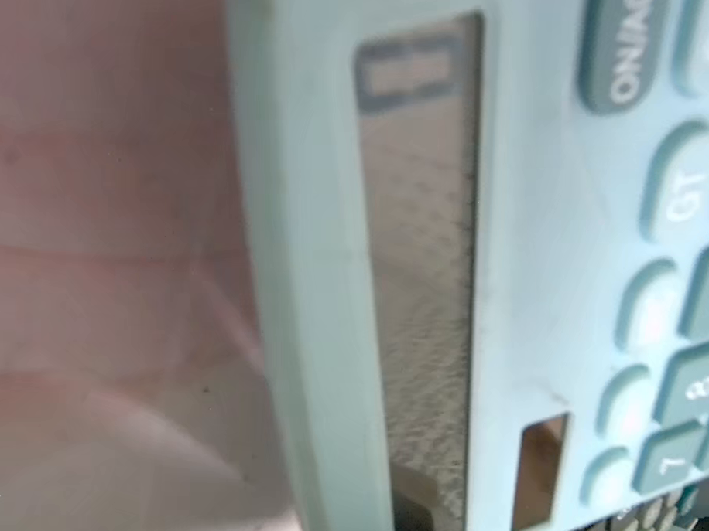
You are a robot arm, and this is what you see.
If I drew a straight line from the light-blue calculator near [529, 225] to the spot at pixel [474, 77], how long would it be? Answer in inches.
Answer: 0.8 inches
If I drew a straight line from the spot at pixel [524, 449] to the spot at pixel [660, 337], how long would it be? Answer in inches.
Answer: 1.1 inches
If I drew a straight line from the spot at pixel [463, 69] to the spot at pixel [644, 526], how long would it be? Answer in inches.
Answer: 8.4 inches
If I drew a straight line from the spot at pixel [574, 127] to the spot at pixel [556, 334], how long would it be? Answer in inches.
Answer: 1.1 inches
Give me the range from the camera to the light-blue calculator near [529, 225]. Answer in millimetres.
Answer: 65 millimetres
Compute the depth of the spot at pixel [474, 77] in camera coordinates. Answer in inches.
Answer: 2.1 inches
